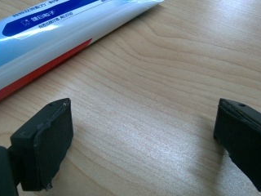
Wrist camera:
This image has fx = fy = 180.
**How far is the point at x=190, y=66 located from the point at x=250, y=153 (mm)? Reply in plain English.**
Roughly 74 millimetres in a straight line.

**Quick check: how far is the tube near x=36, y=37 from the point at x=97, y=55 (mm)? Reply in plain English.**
Roughly 42 millimetres in a straight line.

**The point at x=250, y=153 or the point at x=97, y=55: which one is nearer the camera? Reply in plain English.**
The point at x=250, y=153 is closest.

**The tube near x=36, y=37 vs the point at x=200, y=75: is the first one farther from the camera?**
no

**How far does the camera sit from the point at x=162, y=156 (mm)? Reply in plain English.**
Estimated at 98 millimetres.

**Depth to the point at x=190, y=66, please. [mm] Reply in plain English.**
Roughly 127 millimetres from the viewpoint.

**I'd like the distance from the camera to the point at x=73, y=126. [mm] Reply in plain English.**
Roughly 106 millimetres from the viewpoint.

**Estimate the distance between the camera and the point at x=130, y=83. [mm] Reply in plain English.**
That's 120 millimetres.

